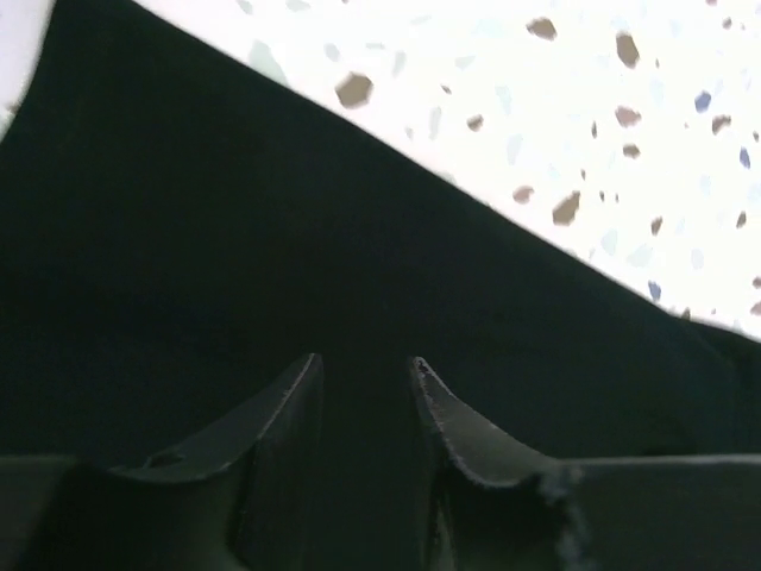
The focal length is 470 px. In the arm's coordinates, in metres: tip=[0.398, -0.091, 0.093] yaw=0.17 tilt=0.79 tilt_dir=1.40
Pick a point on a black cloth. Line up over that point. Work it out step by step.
Black cloth: pixel (205, 231)
Spot straight below the gripper: (314, 322)
Offset right in the picture ≈ -0.047 m
Offset up in the picture ≈ 0.044 m
Picture right, in the arm's axes = (cos(yaw), sin(yaw)) = (cos(0.17), sin(0.17)) = (0.986, 0.169)
Picture up, in the arm's axes = (-sin(yaw), cos(yaw)) = (-0.169, 0.986)
Move = offset right × picture right + offset up × picture up = -0.047 × (0.986, 0.169) + 0.044 × (-0.169, 0.986) = (-0.054, 0.035) m
Goal = tip + move = (0.398, -0.091) + (-0.054, 0.035) = (0.344, -0.056) m
Distance to move = √((-0.054)² + 0.035²) = 0.064 m
Lined up before moving (within 0.02 m)? 0.064 ≥ 0.02, so no
